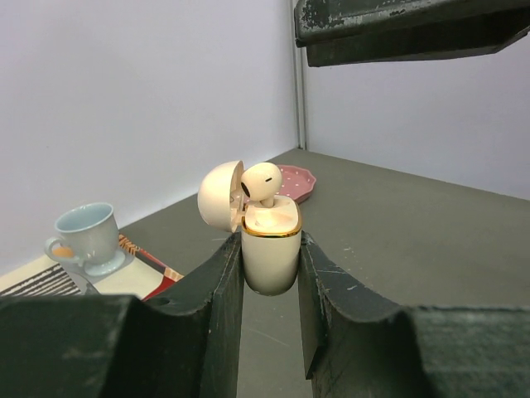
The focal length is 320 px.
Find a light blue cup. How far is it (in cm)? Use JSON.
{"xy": [87, 238], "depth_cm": 47.9}
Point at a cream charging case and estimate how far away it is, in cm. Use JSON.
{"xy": [271, 231], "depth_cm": 11.3}
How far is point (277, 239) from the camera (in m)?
0.11
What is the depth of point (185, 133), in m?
0.74
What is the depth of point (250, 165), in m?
0.90
